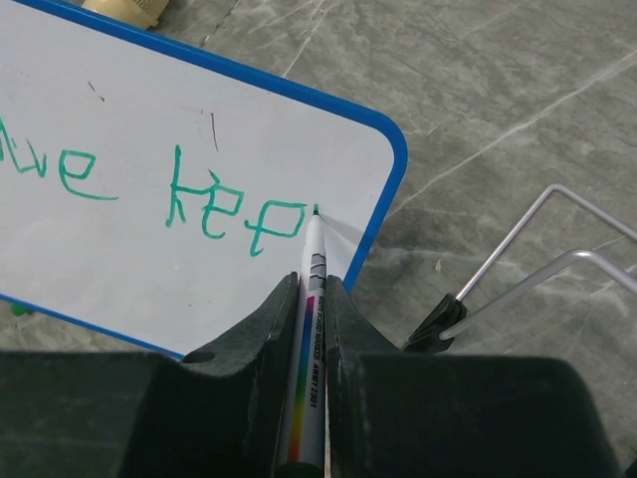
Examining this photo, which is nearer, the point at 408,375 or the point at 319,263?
the point at 408,375

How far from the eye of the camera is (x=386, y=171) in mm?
177

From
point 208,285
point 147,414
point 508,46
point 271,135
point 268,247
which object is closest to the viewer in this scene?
point 147,414

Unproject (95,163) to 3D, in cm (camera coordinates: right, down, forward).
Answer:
(-12.1, -3.8, 20.2)

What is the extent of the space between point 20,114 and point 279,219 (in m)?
0.139

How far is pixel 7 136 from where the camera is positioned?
201mm

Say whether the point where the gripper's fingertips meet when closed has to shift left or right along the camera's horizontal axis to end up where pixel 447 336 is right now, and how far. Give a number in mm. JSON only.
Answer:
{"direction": "right", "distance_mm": 73}

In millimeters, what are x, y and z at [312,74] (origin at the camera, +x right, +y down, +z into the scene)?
(-11, -124, 297)

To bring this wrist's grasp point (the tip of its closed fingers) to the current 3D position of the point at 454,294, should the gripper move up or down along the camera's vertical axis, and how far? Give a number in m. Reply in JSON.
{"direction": "down", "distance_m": 0.021}

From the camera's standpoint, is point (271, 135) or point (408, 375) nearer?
point (408, 375)

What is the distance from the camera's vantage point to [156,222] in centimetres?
21.6

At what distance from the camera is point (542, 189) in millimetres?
259

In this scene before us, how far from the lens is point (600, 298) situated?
248mm

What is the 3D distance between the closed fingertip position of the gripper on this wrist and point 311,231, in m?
0.034

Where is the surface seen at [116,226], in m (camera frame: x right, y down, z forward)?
(-0.120, -0.006, 0.222)

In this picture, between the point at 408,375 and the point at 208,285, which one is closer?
the point at 408,375

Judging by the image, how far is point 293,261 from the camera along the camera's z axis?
0.214 metres

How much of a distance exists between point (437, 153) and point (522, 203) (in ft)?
0.216

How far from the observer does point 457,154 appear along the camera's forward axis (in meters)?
0.272

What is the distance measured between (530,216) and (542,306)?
0.059m

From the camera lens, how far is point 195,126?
0.182 meters

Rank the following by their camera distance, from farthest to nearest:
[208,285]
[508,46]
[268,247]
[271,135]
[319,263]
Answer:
[508,46], [208,285], [268,247], [271,135], [319,263]

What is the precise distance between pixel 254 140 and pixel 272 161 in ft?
0.041

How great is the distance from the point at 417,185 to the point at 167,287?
179 millimetres

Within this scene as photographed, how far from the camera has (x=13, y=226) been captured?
23.5 cm

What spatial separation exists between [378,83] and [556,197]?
14.7cm

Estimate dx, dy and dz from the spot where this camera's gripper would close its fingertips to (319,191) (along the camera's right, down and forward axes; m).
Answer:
(0.002, -0.040, 0.040)
